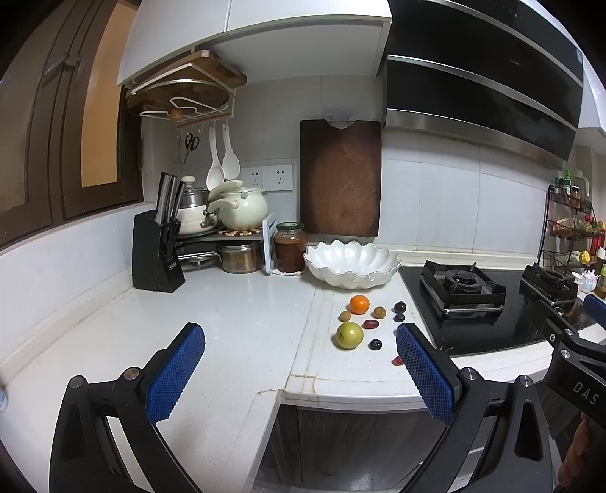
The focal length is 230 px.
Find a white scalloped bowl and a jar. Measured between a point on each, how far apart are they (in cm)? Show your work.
White scalloped bowl: at (371, 264), depth ≈ 73.9 cm
Jar: at (289, 238), depth ≈ 68.4 cm
Offset across the image ≈ 27.6 cm
Depth offset = 73.9 - 68.4 = 5.5 cm
Distance = √(offset across the image² + depth offset²) = √(27.6² + 5.5²) = 28.1 cm
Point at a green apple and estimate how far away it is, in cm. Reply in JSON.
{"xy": [350, 334], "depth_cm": 38.2}
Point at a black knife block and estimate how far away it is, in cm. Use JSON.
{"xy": [156, 267], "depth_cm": 56.3}
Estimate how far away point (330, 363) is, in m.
0.361
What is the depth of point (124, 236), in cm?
59.1
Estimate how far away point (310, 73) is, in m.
0.610
